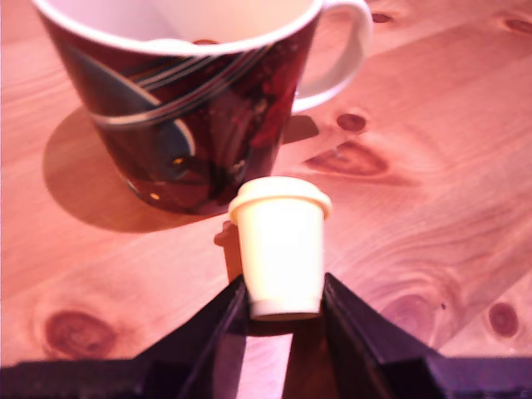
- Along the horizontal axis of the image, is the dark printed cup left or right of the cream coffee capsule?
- Left
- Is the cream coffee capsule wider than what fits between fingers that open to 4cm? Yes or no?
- No
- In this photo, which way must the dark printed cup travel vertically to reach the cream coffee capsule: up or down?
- Down
